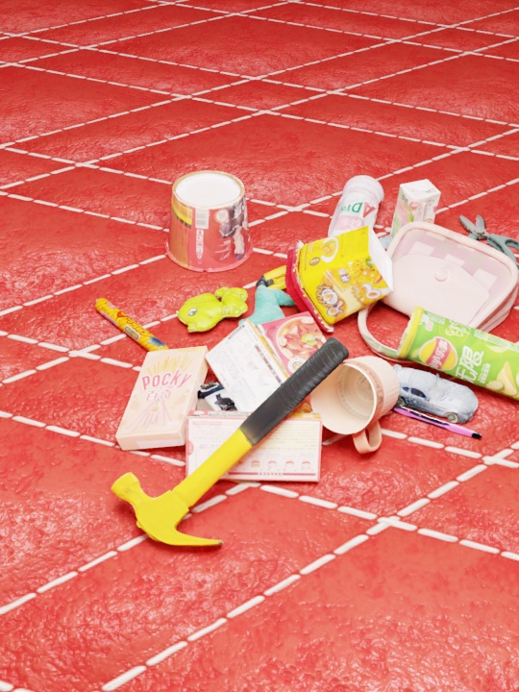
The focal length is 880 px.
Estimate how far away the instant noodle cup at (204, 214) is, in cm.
134.4
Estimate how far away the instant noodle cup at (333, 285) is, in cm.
121.9
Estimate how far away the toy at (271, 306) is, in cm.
125.4
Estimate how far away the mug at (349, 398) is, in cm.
106.7
